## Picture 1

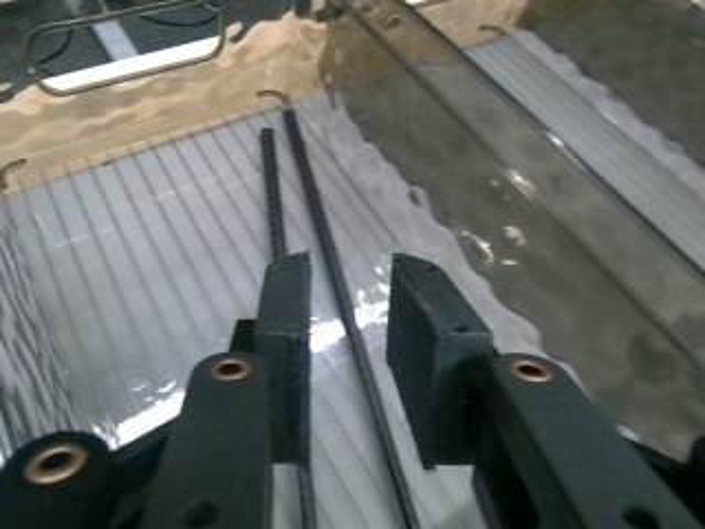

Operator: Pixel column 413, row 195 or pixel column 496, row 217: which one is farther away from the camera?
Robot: pixel column 413, row 195
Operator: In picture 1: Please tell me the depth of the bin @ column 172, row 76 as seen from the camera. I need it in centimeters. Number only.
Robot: 22.3
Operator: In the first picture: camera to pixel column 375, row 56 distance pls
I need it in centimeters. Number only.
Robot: 19.4
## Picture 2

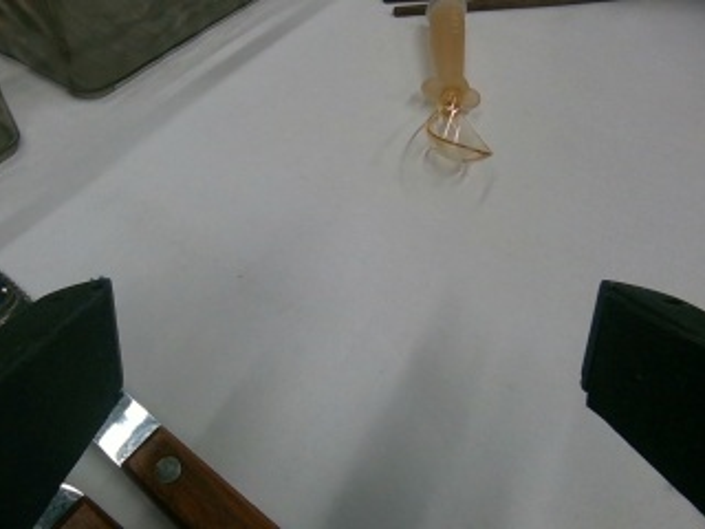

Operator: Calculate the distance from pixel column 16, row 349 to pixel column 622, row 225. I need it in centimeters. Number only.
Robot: 21.1
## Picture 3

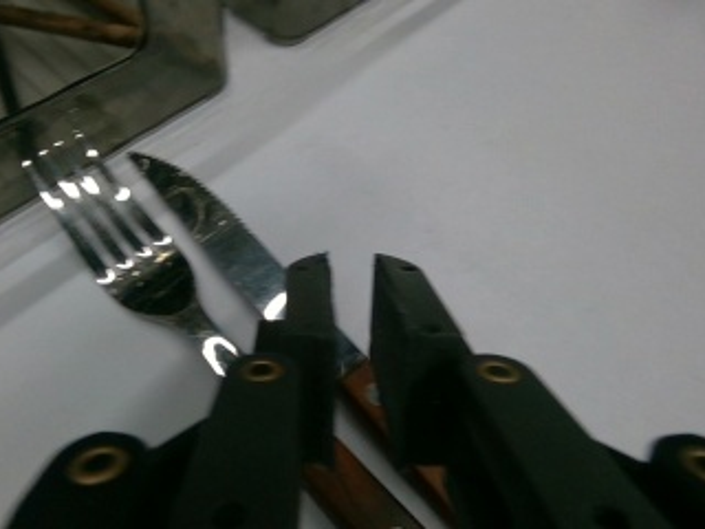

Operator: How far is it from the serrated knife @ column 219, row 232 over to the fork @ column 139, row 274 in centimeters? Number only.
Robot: 2.7
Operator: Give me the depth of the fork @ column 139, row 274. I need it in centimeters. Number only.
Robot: 13.8
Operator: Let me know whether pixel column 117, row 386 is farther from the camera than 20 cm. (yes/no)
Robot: No
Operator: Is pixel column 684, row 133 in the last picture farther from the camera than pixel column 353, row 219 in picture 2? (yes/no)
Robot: Yes
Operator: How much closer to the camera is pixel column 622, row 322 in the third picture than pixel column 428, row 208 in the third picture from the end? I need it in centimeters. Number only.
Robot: 4.4
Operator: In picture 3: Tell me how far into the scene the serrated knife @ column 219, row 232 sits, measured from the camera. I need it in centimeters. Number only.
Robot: 15.0
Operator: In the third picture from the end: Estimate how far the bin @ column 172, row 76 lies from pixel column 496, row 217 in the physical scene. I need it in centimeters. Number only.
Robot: 16.3
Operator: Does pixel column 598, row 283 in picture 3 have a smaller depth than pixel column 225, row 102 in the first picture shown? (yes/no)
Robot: Yes
